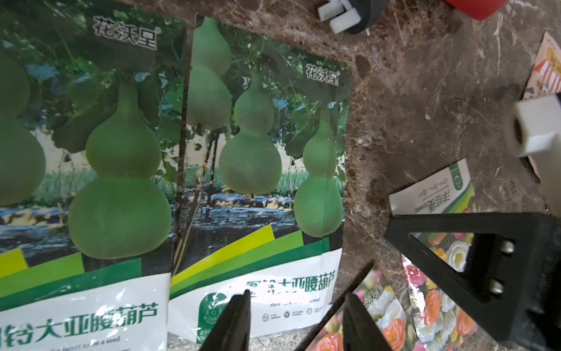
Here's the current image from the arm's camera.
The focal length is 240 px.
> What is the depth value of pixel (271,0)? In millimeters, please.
159 mm.
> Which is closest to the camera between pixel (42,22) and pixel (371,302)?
Pixel (42,22).
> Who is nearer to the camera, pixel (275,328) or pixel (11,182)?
Pixel (11,182).
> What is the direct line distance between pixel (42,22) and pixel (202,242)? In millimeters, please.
122 mm.
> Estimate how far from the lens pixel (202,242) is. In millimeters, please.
143 mm.
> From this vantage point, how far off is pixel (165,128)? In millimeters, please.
136 mm.
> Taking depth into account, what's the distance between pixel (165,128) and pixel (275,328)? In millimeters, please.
130 mm.
